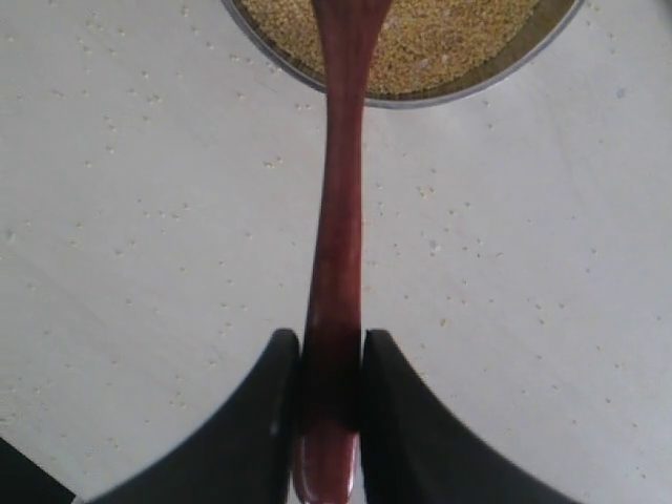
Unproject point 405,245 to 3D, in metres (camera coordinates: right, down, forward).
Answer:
(0.036, 0.007, 0.260)

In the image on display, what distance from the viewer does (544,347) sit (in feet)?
0.91

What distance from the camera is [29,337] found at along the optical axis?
0.859 ft

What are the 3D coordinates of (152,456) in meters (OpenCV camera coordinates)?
(-0.097, 0.121, 0.281)

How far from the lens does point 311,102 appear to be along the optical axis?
0.791ft

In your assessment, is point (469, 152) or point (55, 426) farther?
point (55, 426)

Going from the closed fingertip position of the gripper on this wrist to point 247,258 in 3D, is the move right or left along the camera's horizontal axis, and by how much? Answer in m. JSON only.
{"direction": "left", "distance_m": 0.043}

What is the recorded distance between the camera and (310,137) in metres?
0.24

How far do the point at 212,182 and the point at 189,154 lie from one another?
0.02 metres

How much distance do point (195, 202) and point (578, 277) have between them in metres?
0.20

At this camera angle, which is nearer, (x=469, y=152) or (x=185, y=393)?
(x=469, y=152)

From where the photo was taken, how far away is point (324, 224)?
0.362 ft

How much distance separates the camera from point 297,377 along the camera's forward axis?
98 millimetres

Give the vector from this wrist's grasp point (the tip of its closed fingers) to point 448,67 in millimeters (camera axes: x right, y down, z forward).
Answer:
(44, -94, 77)

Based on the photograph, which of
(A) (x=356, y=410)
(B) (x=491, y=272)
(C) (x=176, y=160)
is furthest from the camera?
(B) (x=491, y=272)

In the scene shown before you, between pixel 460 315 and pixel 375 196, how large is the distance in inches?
3.07

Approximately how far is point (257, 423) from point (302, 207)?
179 millimetres

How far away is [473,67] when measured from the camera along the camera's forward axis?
19.7cm

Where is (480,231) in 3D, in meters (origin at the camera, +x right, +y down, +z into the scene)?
(0.073, 0.001, 0.260)

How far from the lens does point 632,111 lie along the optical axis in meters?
0.25

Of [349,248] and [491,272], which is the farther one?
[491,272]

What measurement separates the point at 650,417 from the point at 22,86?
36.1 cm

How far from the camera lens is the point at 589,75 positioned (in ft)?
0.80

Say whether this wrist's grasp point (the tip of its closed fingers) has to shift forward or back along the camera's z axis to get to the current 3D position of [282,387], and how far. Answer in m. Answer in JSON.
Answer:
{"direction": "back", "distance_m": 0.031}

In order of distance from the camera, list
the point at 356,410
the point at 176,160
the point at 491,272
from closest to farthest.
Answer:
the point at 356,410 → the point at 176,160 → the point at 491,272

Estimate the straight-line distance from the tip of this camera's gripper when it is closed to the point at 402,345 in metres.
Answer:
0.16

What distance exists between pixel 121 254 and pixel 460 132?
0.572 ft
